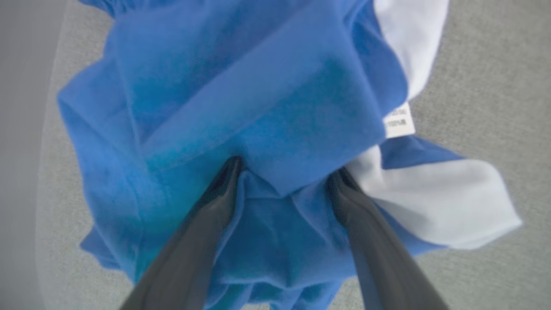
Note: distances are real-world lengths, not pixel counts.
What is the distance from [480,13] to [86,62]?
0.221 metres

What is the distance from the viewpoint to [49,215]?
145 mm

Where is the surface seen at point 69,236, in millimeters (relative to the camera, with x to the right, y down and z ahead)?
(-149, 66, 146)

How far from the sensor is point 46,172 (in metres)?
0.140

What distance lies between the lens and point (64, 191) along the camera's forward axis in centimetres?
14.1

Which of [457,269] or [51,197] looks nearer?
[457,269]

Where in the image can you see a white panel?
[439,202]

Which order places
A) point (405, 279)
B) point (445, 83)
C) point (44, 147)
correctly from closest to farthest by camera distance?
1. point (405, 279)
2. point (445, 83)
3. point (44, 147)

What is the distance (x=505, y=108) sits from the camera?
0.314 ft

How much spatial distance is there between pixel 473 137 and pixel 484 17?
0.058 m

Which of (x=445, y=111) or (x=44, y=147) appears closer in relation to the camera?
(x=445, y=111)

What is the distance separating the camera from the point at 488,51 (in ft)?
0.313

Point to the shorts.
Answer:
[258, 108]

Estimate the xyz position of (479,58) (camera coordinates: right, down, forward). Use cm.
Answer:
(10.1, -4.3, 9.7)

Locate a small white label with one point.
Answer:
(400, 120)

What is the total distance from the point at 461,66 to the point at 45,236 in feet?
0.955

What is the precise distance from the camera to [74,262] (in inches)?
5.87

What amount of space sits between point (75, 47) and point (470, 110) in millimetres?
230

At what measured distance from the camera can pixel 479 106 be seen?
98 mm

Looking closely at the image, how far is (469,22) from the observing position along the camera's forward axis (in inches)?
3.76
